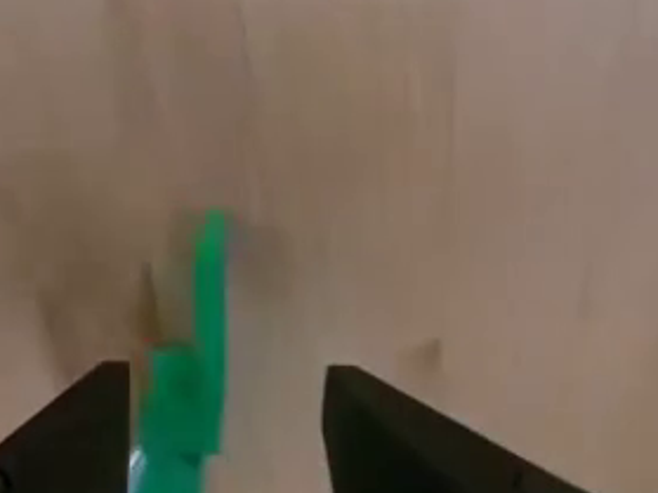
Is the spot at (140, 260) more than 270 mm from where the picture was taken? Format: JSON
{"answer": false}
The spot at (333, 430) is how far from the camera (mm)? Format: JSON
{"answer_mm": 101}
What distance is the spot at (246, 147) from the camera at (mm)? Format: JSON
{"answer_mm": 111}
